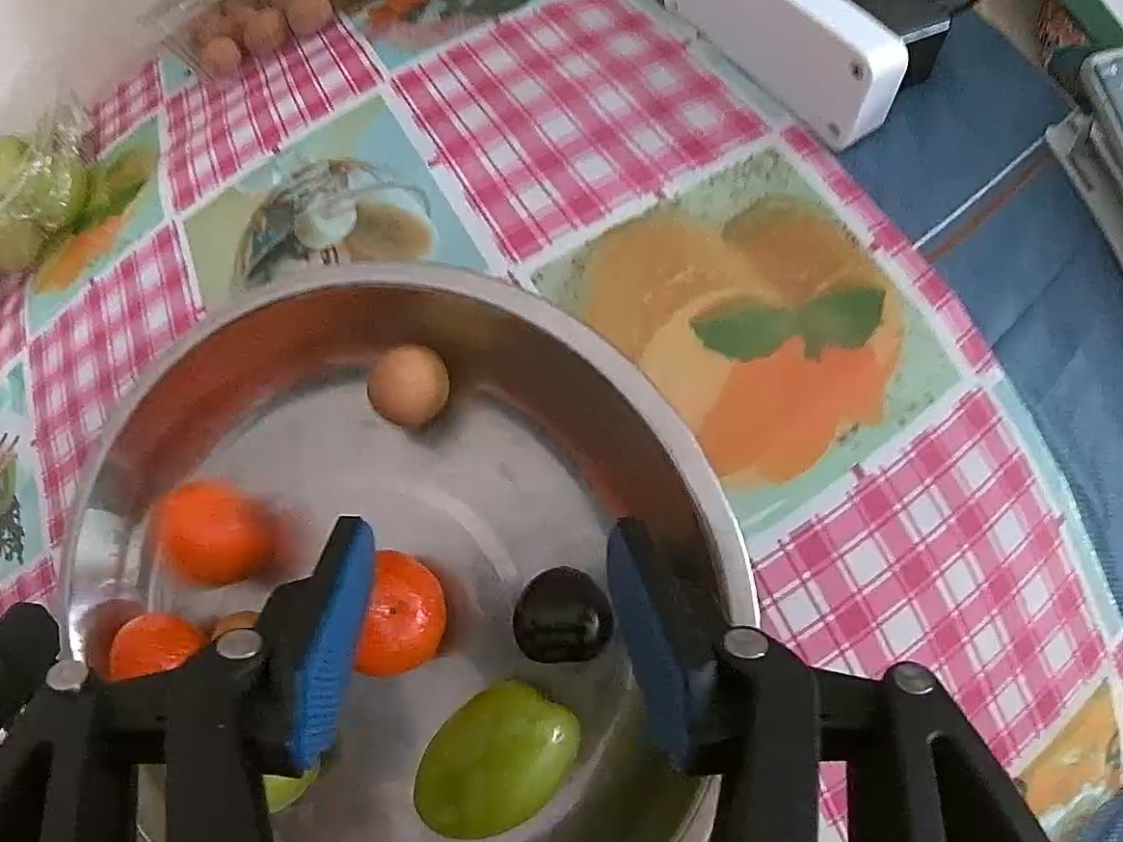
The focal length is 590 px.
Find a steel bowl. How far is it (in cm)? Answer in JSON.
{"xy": [644, 393], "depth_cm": 15.1}
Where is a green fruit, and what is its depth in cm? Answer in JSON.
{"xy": [496, 760], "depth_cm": 12.9}
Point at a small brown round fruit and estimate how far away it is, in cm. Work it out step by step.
Location: (408, 386)
Edge pixels: (379, 416), (440, 355)
Apparent size = √((440 − 379)² + (416 − 355)²) = 86 px
Actual size ≈ 2.7 cm
Distance from the camera = focal length × actual size ÷ apparent size = 590 × 2.7 ÷ 86 = 18.5 cm
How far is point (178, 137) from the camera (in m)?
0.294
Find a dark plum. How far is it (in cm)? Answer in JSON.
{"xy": [564, 614], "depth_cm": 15.0}
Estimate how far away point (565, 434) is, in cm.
17.9
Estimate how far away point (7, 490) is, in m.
0.242
